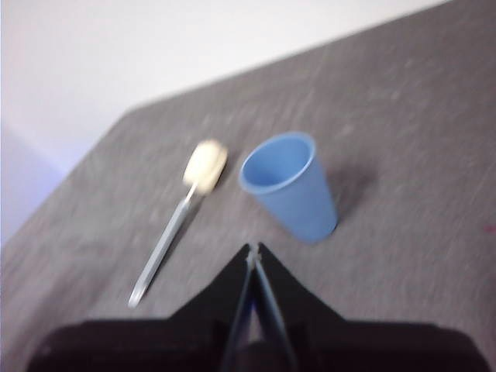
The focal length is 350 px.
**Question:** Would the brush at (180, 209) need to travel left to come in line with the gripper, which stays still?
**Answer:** No

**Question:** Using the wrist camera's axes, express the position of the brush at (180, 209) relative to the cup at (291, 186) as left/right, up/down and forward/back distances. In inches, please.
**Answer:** 5.7 to the left, then 1.4 down, then 8.1 forward

